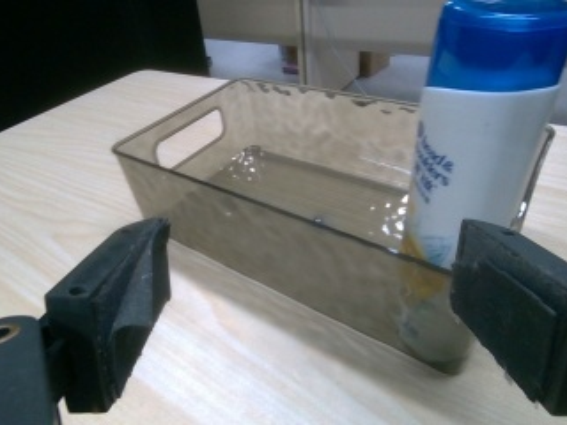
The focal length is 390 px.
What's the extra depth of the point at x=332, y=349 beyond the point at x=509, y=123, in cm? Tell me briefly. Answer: That's about 10.0 centimeters.
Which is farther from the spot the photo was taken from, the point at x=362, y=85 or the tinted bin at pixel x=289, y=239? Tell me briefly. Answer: Probably the point at x=362, y=85.
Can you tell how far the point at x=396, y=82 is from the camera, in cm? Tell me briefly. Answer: Around 196.7 centimeters.
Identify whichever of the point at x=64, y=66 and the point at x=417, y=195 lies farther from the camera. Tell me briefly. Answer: The point at x=64, y=66 is more distant.
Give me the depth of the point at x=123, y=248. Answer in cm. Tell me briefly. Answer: It's roughly 7.9 centimeters from the lens.
